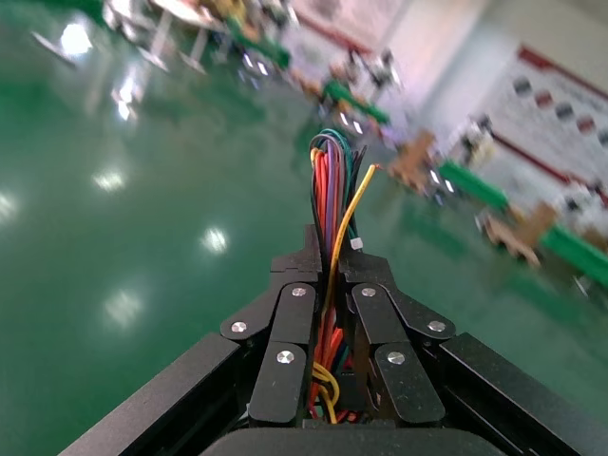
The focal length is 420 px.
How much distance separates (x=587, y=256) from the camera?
3.144 meters

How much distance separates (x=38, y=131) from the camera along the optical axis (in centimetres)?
250.3

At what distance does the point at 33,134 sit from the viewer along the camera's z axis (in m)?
2.458

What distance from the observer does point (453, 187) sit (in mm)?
3593

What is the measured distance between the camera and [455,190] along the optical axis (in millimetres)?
3601
